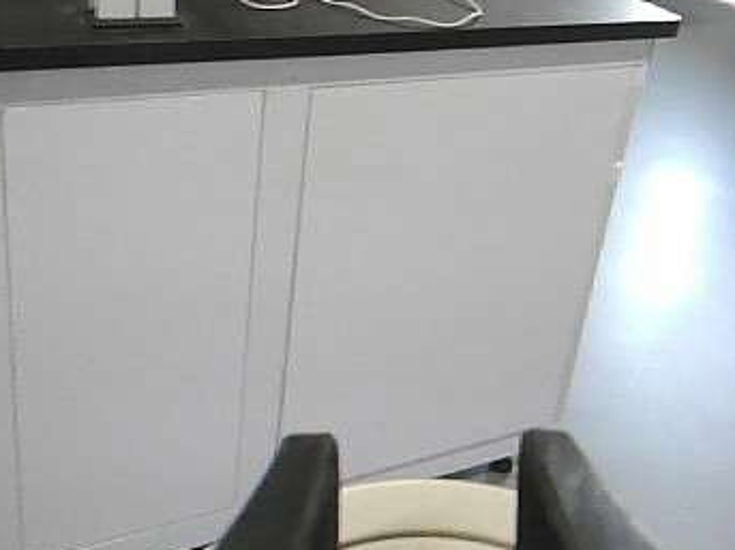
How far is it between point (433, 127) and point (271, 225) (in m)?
0.242

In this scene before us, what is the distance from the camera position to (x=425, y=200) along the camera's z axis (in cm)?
138.7

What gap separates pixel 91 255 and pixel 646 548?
1165mm

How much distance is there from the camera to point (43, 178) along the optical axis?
113.6 cm

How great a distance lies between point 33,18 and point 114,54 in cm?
11.0

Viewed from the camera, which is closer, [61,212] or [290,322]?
[61,212]

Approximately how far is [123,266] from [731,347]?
1421mm

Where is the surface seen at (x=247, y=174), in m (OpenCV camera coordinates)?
(-0.140, -0.119, 1.244)

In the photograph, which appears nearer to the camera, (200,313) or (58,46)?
(58,46)

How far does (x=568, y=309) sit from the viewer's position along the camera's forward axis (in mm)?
1627

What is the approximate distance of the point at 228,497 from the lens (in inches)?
58.76

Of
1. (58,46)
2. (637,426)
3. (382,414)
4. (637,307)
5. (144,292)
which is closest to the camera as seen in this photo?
(58,46)

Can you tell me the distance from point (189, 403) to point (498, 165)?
51.1cm

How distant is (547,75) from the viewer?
1382 mm

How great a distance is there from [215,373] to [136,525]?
244mm

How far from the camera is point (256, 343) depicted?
1375mm

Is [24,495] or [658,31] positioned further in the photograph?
[658,31]

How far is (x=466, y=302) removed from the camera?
1.515 meters

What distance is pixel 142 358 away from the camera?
130.6 cm

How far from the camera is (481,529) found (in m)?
0.138

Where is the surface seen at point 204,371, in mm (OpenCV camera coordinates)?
(-206, 122, 1359)

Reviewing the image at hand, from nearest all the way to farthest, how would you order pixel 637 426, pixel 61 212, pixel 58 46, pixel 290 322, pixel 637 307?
pixel 58 46 < pixel 61 212 < pixel 290 322 < pixel 637 426 < pixel 637 307

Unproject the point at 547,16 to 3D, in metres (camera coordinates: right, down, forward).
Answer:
(0.234, -0.338, 1.363)
